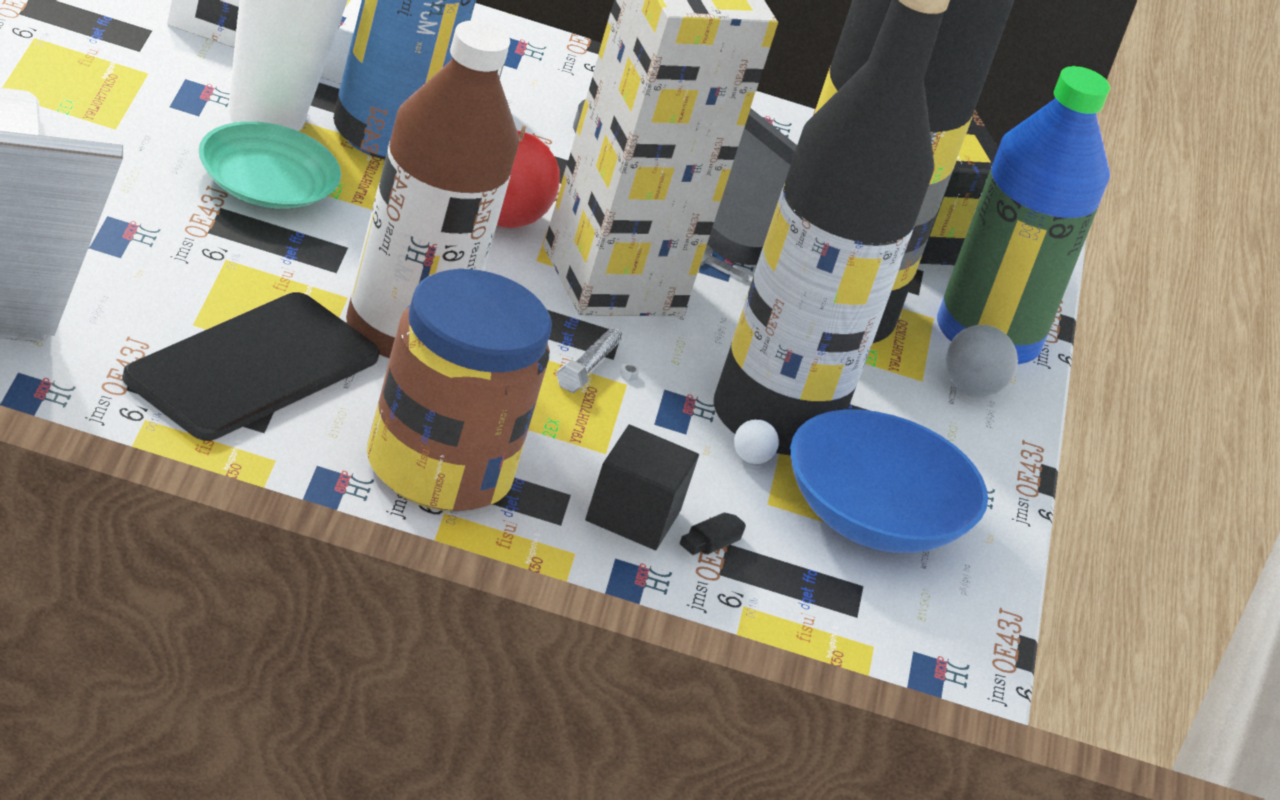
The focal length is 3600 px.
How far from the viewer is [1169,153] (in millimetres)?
3801

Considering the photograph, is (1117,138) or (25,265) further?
(1117,138)

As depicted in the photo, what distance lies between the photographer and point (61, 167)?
177.7 centimetres

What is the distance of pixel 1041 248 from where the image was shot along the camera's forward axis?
2.137m

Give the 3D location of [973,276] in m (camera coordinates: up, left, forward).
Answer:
(0.074, -0.201, 2.165)

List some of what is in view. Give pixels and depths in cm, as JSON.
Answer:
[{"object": "ball", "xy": [981, 360], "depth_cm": 212.2}]

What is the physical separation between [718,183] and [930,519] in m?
0.232

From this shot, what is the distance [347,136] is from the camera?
2189 millimetres

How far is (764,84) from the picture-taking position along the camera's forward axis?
2.649m

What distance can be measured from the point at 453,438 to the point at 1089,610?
4.337 feet

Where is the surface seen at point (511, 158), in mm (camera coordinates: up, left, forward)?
(133, 71, 1975)

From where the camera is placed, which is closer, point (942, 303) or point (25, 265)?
point (25, 265)

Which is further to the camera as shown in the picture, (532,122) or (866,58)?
(532,122)

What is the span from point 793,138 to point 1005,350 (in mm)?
279

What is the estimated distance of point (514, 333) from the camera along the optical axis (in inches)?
74.21

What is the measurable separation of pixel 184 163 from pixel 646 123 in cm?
29.2

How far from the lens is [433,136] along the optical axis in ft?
6.404

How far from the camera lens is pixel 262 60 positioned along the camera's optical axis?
2147 millimetres
